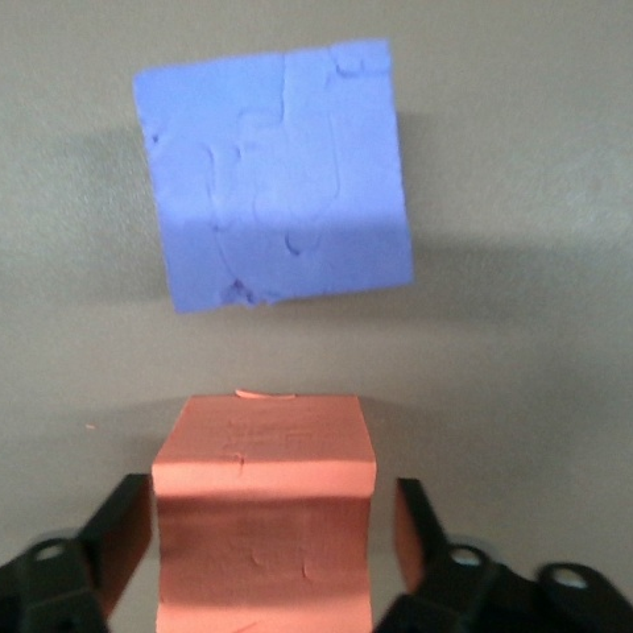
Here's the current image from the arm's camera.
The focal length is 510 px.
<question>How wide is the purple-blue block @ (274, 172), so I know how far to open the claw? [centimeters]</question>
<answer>About 6.0 centimeters.</answer>
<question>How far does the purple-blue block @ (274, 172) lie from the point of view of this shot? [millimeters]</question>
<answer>About 124 millimeters.</answer>
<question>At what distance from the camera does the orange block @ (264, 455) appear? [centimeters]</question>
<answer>About 14.2 centimeters.</answer>
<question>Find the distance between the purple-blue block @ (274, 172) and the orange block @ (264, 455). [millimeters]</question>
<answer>About 76 millimeters.</answer>
